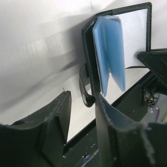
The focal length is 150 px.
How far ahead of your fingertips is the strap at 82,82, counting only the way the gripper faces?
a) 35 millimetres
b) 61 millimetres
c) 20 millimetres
a

